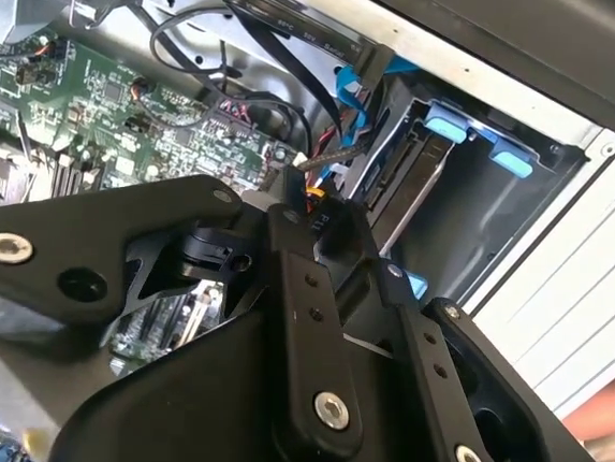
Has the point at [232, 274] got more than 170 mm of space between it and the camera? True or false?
false
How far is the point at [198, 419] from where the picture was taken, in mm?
62 mm
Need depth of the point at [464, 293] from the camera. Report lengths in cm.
20.2 cm
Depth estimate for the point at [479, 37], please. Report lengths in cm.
13.9 cm
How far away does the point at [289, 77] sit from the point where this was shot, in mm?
305 mm
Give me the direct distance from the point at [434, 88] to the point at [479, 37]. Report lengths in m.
0.031 m
